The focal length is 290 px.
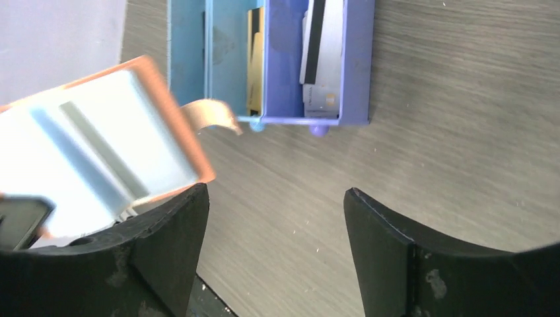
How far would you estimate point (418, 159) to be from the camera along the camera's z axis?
0.253m

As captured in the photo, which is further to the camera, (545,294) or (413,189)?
(413,189)

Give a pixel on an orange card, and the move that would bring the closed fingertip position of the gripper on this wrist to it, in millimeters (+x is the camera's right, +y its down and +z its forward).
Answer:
(255, 59), offset (-27, -130, 176)

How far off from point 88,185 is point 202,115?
0.095m

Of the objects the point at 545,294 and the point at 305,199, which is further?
the point at 305,199

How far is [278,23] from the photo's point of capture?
0.256 meters

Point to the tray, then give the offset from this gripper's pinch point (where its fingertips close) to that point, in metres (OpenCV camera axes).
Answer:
(356, 66), offset (0.065, -0.093, 0.085)

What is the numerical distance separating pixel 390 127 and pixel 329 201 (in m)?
0.101

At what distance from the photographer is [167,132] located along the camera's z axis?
19.5 cm

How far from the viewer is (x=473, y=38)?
0.728 ft

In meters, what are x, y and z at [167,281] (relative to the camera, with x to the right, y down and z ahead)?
(-0.039, 0.041, 0.096)

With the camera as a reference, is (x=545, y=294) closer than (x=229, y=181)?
Yes

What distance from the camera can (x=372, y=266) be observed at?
0.338 ft

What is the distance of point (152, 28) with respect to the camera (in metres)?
0.473

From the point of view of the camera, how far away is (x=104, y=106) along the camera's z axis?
180 millimetres

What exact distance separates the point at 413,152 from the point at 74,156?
266mm

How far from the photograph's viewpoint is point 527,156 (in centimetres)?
20.9

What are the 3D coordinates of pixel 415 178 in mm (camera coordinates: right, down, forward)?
(121, 17, 256)

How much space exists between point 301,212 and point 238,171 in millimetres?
107
